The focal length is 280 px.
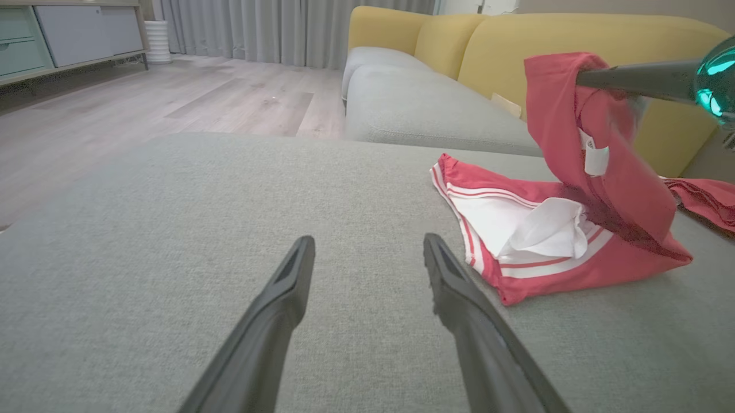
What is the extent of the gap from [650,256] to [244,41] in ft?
13.425

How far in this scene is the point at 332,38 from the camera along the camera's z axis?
10.972 ft

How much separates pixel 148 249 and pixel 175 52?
4233mm

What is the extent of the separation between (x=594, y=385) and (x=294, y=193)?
1.016ft

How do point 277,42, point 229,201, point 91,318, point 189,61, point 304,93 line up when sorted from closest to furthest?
point 91,318 → point 229,201 → point 304,93 → point 189,61 → point 277,42

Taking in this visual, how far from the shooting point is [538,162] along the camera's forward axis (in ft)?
1.610

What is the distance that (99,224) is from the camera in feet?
0.825

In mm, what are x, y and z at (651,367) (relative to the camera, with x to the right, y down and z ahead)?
(219, 116, 202)

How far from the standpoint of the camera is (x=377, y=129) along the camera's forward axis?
704 millimetres

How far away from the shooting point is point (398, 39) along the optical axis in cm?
257.5

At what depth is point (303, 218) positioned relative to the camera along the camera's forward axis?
0.280 metres

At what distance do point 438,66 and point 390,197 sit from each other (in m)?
1.873

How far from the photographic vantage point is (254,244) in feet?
0.808

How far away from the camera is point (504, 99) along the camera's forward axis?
109.7cm

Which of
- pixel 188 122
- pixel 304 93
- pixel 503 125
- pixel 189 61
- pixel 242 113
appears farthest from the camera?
pixel 189 61

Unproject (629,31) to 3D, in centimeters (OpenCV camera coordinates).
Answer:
(63.2, -44.9, 63.3)

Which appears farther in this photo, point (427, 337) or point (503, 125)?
point (503, 125)

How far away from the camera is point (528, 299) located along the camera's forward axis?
0.232m

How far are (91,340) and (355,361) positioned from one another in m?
0.170

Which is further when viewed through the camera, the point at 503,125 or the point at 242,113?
the point at 242,113

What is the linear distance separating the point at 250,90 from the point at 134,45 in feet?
3.548

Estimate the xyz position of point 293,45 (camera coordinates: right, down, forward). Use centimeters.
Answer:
(-88.6, -209.2, 335.1)

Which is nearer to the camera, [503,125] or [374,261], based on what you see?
[374,261]
